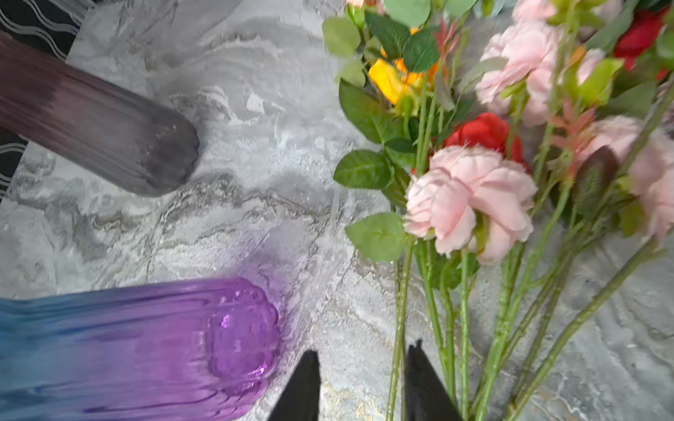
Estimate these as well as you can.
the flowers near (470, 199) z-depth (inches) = 7
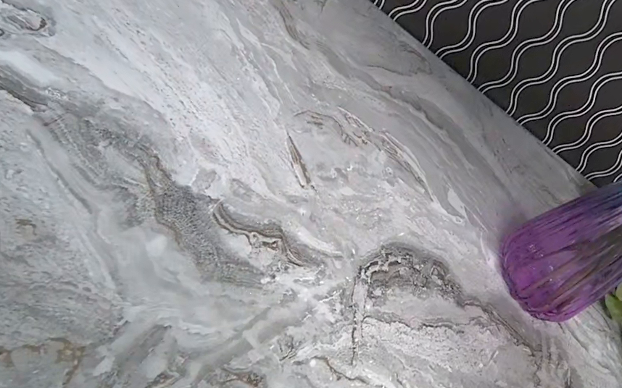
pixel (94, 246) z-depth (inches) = 12
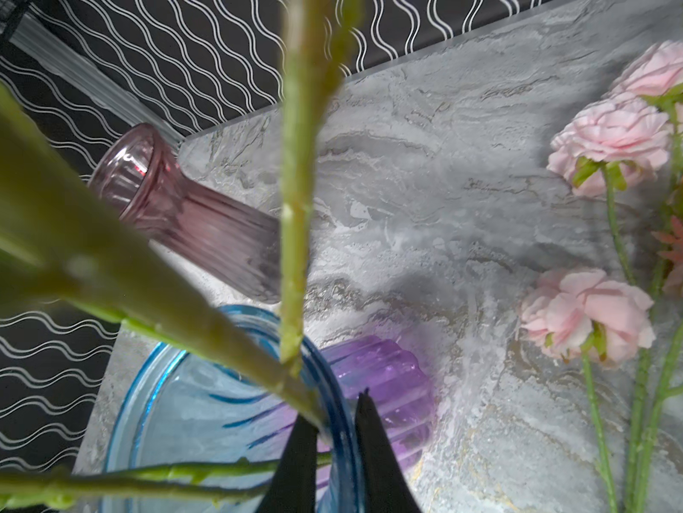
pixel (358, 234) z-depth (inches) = 14
